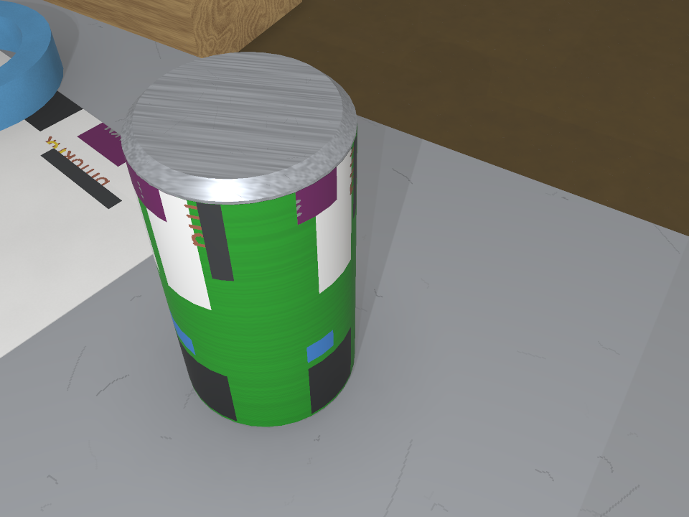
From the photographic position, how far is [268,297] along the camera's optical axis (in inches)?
8.33

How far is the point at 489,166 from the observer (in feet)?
1.216

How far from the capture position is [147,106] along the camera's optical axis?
0.664ft

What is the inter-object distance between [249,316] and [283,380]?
0.124ft

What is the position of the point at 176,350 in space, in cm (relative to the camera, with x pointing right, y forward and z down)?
(-6.8, 29.5, 3.7)

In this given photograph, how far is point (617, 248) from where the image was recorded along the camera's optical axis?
33.2 cm

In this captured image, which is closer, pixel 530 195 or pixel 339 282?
pixel 339 282

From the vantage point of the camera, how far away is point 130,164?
0.192 metres

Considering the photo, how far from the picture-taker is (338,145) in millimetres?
194

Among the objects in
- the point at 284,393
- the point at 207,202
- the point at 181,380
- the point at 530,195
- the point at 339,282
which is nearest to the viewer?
the point at 207,202

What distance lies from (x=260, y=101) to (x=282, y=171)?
3.0 centimetres

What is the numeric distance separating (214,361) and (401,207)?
0.143 metres

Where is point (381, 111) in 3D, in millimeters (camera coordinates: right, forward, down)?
(81, 1589, -321)

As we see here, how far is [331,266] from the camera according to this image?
0.716ft

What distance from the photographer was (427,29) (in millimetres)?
1817

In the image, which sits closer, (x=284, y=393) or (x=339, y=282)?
(x=339, y=282)

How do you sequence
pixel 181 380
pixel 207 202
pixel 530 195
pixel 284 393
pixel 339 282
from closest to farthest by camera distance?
pixel 207 202, pixel 339 282, pixel 284 393, pixel 181 380, pixel 530 195

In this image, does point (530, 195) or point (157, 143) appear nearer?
point (157, 143)

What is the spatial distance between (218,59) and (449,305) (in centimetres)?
14.7

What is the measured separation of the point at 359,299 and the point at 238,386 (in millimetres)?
82

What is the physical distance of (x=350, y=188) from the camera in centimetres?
20.8

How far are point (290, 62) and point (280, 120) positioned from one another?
1.12 inches

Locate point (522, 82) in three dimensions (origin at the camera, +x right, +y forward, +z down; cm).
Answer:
(40.6, 166.0, -40.1)
